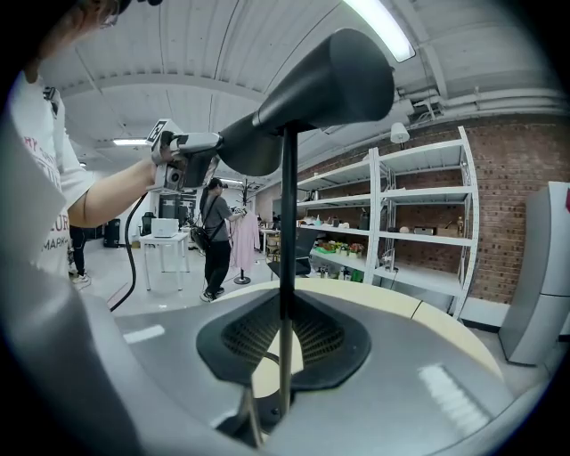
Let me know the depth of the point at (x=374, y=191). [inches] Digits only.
50.5
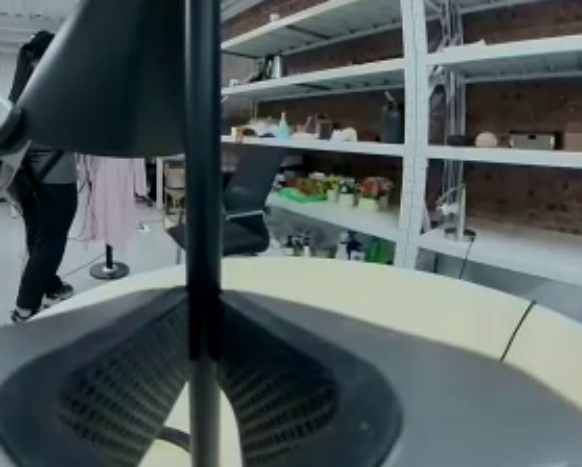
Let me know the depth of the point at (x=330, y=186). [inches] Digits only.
88.6
